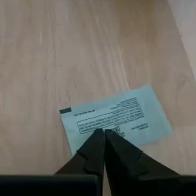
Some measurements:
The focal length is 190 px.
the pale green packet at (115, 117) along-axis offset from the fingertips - 1.0 centimetres
